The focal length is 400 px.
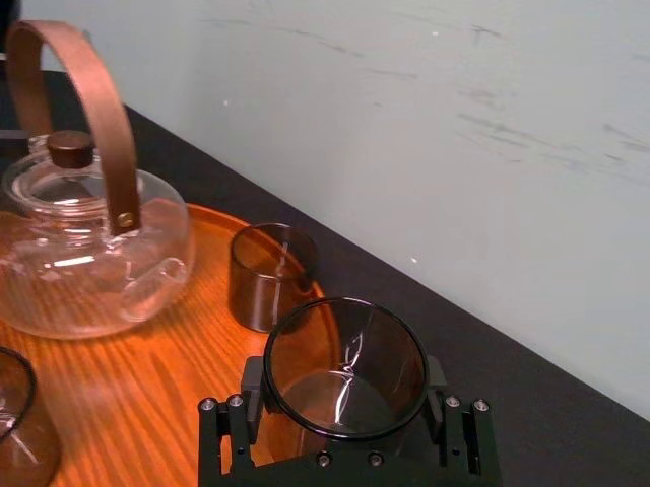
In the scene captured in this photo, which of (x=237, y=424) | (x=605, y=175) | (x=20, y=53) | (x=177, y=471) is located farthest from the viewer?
(x=605, y=175)

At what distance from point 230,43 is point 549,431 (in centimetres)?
49.9

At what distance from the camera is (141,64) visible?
0.592 meters

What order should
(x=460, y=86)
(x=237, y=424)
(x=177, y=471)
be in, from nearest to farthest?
(x=237, y=424), (x=177, y=471), (x=460, y=86)

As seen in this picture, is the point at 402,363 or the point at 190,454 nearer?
the point at 402,363

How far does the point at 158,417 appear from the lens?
0.799 feet

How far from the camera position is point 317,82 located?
1.346 ft

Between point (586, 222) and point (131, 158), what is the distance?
32.0 cm

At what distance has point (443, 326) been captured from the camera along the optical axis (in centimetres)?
36.4

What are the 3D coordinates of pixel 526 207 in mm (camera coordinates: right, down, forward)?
(164, -35, 328)

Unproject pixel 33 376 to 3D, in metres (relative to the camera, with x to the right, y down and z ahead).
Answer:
(-0.139, 0.060, 0.187)

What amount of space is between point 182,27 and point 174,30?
0.020 metres

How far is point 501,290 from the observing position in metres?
0.369

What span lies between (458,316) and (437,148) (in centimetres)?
15.7

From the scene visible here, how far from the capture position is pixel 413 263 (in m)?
0.417

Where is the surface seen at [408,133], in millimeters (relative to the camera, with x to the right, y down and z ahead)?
(75, -108, 368)

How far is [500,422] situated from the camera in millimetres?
291

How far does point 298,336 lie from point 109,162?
13.6cm

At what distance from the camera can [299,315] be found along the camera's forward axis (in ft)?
0.602

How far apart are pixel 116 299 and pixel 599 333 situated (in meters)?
0.371

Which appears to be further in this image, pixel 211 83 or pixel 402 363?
pixel 211 83

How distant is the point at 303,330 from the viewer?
0.187 m

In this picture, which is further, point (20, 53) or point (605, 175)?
point (605, 175)
